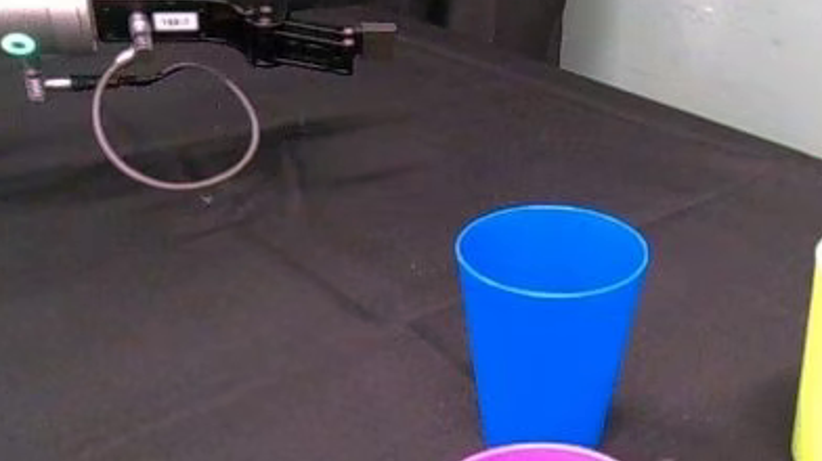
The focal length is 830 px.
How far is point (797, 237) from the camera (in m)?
0.459
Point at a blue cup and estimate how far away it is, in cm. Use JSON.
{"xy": [550, 273], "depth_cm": 31.0}
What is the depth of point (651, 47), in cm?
97.2
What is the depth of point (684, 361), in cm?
36.0
